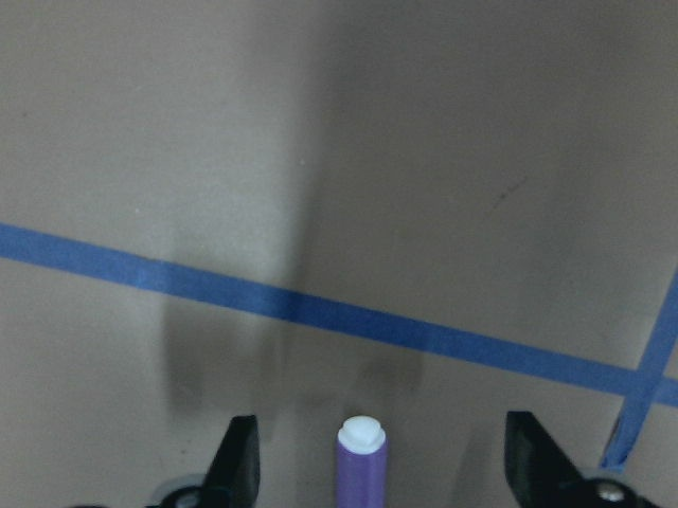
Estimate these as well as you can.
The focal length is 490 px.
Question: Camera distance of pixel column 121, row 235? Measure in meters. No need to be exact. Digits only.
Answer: 0.14

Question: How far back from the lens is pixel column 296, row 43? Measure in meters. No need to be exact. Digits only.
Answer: 0.14

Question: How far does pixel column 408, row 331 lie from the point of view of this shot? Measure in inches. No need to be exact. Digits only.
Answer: 6

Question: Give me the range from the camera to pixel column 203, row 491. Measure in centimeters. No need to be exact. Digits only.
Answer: 11

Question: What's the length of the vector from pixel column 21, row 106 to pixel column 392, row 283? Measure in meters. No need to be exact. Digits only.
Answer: 0.12

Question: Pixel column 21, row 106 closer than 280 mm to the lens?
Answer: Yes.

